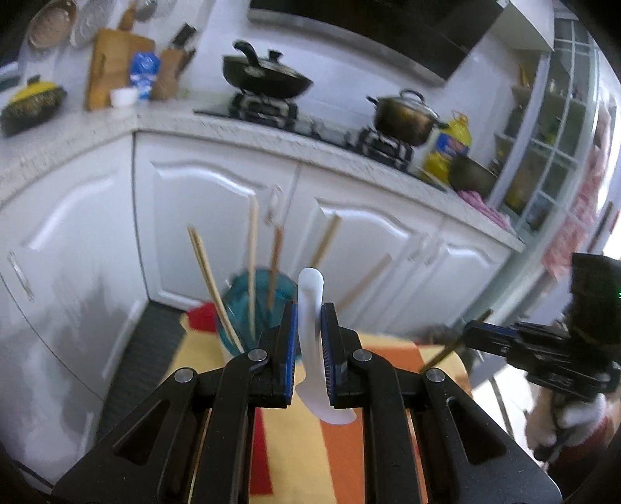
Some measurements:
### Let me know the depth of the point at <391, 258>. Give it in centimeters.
70.2 centimeters

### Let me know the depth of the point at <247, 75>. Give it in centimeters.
52.3 centimeters

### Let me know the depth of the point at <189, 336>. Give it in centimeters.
33.4 centimeters

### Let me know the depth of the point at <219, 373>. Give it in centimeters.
7.3 centimeters

